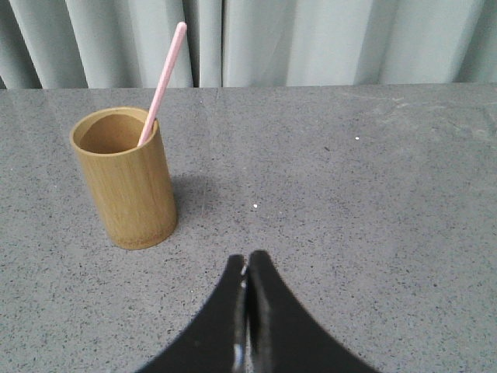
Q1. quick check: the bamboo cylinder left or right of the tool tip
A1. left

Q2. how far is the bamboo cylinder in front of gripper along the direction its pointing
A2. around 22.2 cm

